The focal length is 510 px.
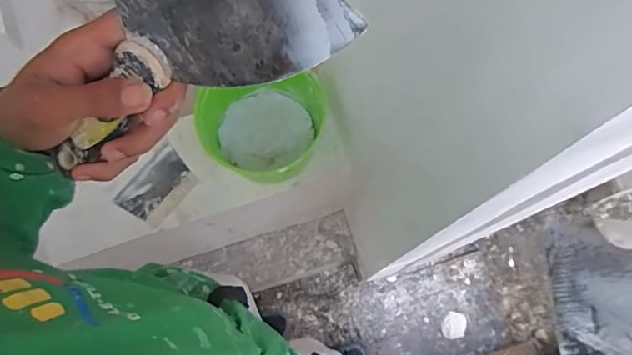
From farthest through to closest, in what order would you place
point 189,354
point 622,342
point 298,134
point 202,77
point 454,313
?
point 454,313, point 298,134, point 189,354, point 202,77, point 622,342

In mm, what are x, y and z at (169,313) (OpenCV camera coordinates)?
(-124, 115, 432)

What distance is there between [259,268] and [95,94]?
1.062 metres

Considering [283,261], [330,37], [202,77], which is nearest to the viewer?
[330,37]

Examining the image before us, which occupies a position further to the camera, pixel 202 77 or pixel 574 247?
pixel 202 77

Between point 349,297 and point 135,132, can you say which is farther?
point 349,297

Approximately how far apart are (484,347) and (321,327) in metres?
0.459

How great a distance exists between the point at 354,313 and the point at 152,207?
740 millimetres

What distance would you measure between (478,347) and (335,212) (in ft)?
1.883

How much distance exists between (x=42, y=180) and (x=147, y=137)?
116mm

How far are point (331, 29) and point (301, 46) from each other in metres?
0.018

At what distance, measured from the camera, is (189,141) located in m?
0.975

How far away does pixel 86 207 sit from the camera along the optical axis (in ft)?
3.080

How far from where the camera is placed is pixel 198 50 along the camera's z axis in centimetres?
27.9

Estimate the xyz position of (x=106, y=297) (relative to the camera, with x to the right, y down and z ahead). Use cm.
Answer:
(-16.3, 9.4, 39.6)

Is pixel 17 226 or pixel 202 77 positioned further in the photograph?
pixel 17 226

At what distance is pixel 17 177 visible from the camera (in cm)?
34.8

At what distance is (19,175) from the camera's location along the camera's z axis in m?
0.349

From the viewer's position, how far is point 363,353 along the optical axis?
4.716 feet

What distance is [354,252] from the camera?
1332mm

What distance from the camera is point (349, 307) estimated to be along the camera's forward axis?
4.792ft

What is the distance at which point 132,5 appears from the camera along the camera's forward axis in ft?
0.901

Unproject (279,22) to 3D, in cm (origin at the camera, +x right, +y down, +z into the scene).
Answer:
(-1.9, -7.9, 26.1)
